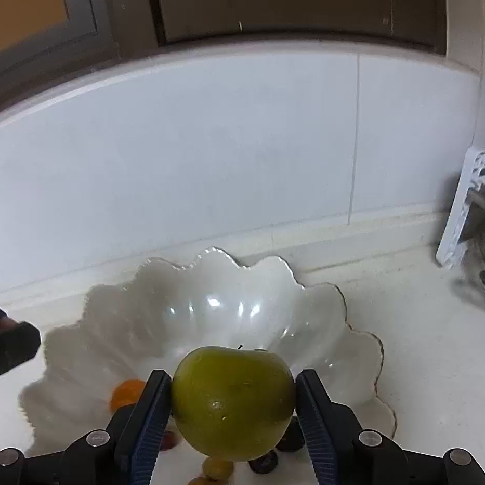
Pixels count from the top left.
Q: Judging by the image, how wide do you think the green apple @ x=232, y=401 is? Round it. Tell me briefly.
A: I'd put it at 4 cm.
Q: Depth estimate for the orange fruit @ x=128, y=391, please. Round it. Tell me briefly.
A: The orange fruit @ x=128, y=391 sits about 24 cm away.
